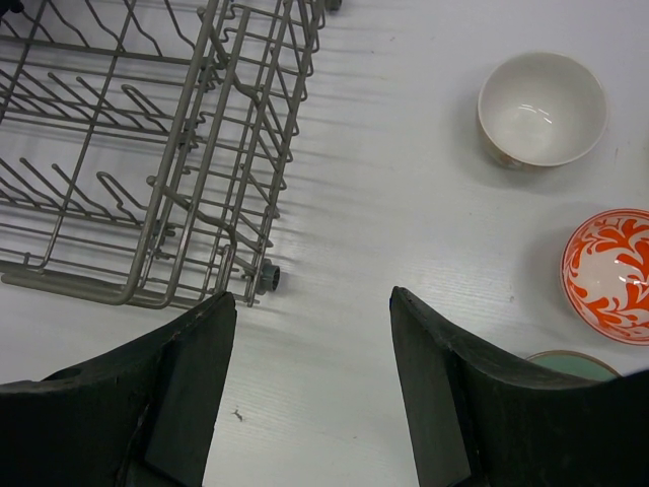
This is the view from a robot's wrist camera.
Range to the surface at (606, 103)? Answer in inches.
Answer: 13.9 in.
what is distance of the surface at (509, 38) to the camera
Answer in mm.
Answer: 437 mm.
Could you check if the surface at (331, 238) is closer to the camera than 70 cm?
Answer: Yes.
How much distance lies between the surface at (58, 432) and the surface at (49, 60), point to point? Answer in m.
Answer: 0.556 m.
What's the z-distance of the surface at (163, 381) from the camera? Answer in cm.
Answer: 8.3 cm.
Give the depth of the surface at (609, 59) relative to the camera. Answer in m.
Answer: 0.422 m.
